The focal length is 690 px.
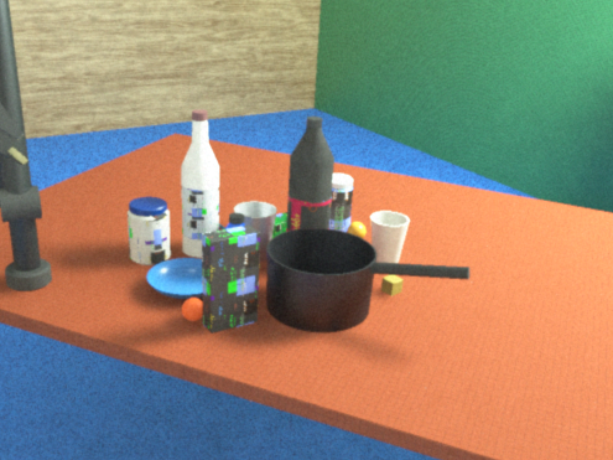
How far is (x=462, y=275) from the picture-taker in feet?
3.786

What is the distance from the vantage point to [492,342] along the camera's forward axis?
3.994 ft

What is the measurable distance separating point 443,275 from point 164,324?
490mm

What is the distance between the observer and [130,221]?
138.4cm

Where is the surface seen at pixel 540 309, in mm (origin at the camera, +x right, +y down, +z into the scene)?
(453, 154, 1339)

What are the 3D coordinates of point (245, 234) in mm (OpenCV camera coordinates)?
(-101, 8, 1156)

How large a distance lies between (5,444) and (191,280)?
3.110ft

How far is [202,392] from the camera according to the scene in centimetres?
216.3

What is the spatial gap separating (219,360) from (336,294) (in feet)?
0.739

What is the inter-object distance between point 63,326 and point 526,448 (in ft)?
2.525

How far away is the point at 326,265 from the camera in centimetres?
137.5

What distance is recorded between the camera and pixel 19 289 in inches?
50.50

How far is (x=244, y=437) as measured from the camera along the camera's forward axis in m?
1.984

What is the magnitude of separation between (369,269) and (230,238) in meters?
0.251

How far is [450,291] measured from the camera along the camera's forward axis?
1383mm

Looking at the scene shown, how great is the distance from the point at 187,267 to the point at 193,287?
0.207 feet

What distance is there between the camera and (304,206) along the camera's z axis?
4.490 ft

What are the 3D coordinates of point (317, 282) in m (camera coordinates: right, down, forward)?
(0.019, 0.088, 1.173)
